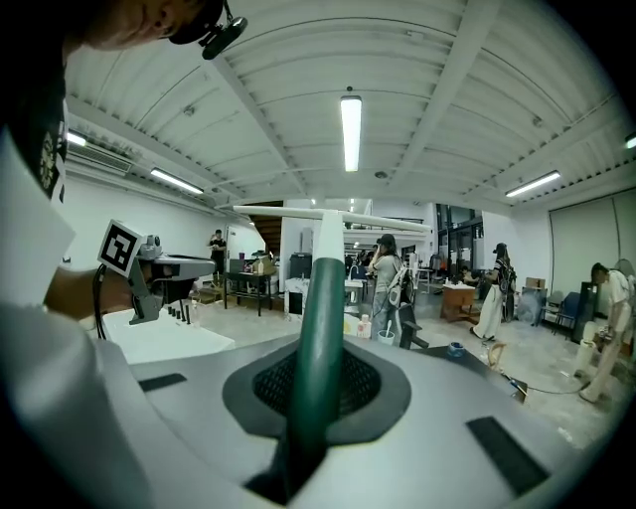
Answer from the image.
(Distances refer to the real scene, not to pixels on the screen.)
Distance from point (x=237, y=178) to point (x=219, y=302)? Tell me briefly.
Best guess: 303 cm.

What is the distance between the camera and point (x=219, y=302)? Tell me briefly.
Somewhere near 341 cm.

What is the distance between the camera and point (x=237, y=178)? Tell me briefly.
Its depth is about 250 cm.

Of the two, point (x=271, y=240) and point (x=236, y=140), which is closest to the camera? Tell me briefly.
Pretty sure it's point (x=236, y=140).

Depth of point (x=447, y=168) from the viewer? Tell me briefly.
The camera is 193 cm from point (x=447, y=168).

How far into the scene is point (x=435, y=314), counting from the camera? Tell me briefly.
About 292 cm.

Report the depth value at point (x=305, y=260). Tell me briefly.
Its depth is about 346 cm.

I need the actual distance from point (x=236, y=140) to point (x=271, y=240), not the on-screen one. Tell me briefly.
Somewhere around 357 cm.

